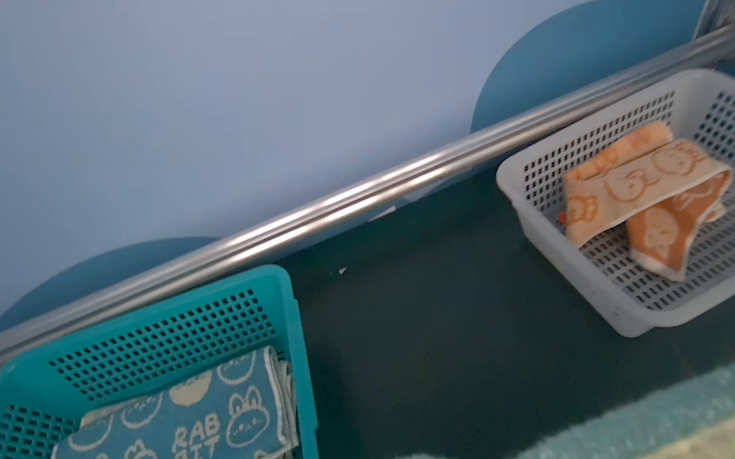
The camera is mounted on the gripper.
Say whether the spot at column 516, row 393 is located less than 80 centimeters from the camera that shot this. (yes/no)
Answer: Yes.
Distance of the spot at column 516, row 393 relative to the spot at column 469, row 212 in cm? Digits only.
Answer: 25.5
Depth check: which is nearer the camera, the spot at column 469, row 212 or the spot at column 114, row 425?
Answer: spot at column 114, row 425
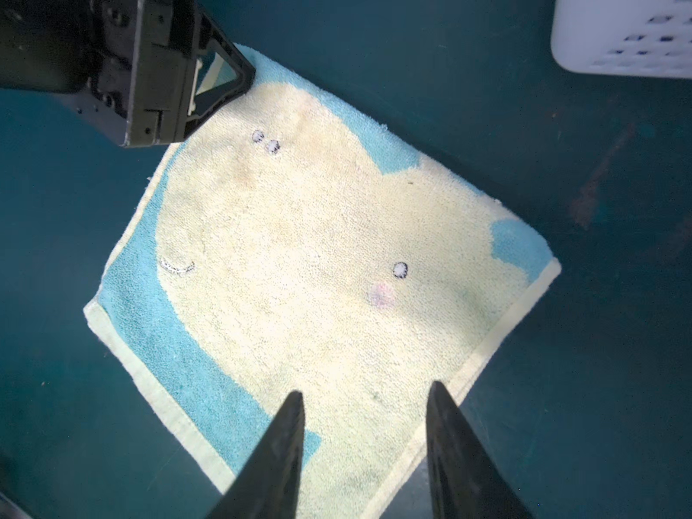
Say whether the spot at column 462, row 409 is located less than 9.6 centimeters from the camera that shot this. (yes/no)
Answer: No.
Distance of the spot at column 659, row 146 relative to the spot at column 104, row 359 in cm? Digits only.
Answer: 38.5
